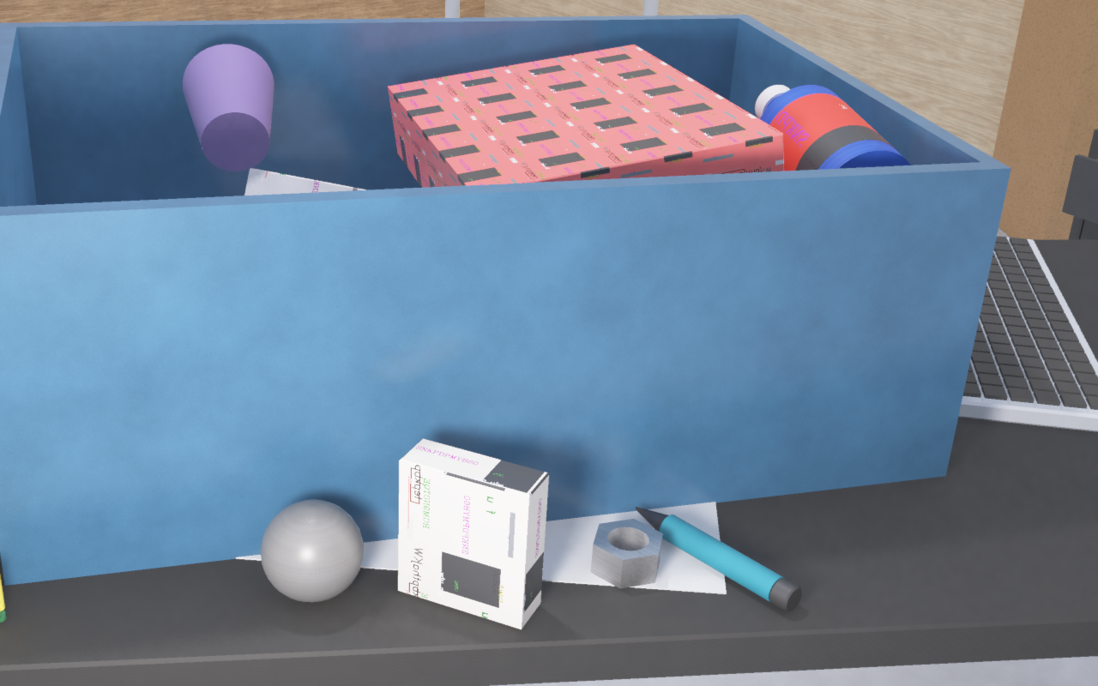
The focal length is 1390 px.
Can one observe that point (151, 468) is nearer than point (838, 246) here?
Yes

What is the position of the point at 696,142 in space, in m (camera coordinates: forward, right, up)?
(0.864, 0.091, 0.124)

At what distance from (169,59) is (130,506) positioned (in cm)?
41.8

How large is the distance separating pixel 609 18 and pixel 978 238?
411 mm

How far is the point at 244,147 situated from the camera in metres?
0.98

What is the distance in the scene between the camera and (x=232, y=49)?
102.5cm

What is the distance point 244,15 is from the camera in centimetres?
458.0

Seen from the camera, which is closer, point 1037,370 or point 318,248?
point 318,248

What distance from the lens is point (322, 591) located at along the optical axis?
758 millimetres

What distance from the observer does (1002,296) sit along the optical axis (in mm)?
1188

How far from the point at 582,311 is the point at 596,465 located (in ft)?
0.35

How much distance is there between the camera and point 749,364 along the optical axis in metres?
0.86

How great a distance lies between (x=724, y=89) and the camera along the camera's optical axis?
1201mm

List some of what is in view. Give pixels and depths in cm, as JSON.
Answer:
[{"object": "ball", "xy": [311, 550], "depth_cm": 74.9}, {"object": "cup", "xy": [231, 105], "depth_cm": 97.3}]

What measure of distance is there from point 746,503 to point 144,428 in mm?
380

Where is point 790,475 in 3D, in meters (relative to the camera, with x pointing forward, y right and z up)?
(0.906, 0.157, -0.086)

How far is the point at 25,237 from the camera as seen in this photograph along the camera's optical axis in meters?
0.70

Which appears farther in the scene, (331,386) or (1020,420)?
(1020,420)
